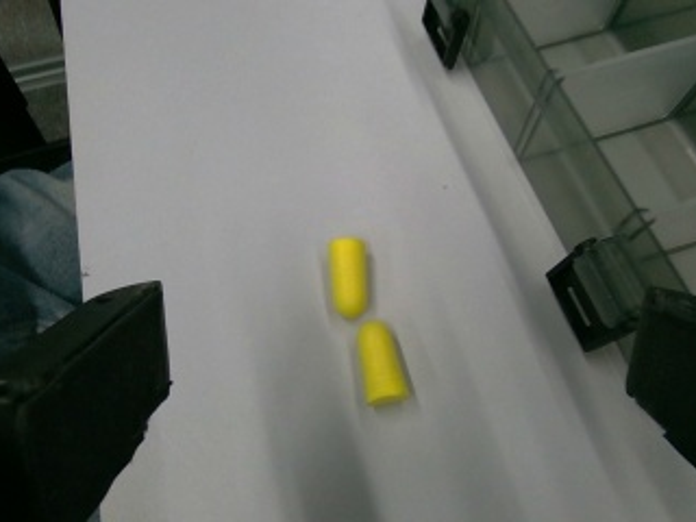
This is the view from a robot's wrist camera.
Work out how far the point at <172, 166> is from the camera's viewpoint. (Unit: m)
It's about 0.180 m away.
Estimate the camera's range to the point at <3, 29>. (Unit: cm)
Close to 117.6 cm.
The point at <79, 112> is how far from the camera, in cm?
Depth: 19.3 cm.
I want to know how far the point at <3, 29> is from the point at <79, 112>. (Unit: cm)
approx 134.2 cm
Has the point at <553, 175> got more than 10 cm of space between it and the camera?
Yes.
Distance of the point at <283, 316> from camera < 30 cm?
Yes.
